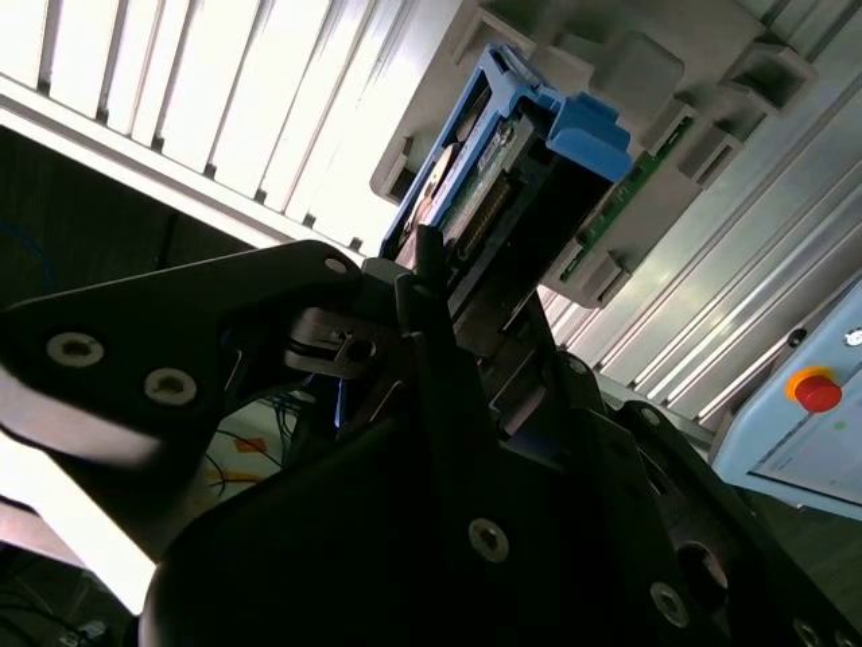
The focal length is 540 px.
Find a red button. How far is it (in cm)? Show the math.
Pixel: (818, 394)
Edges: (818, 375), (818, 411)
Size in the image = 411 - 375 = 36 px
Physical size: about 2.9 cm
Distance = focal length * physical size / size in the image = 540 * 2.9 / 36 = 43.5 cm
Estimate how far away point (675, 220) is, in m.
0.396
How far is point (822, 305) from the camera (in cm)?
43.3
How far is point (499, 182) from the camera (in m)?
0.128
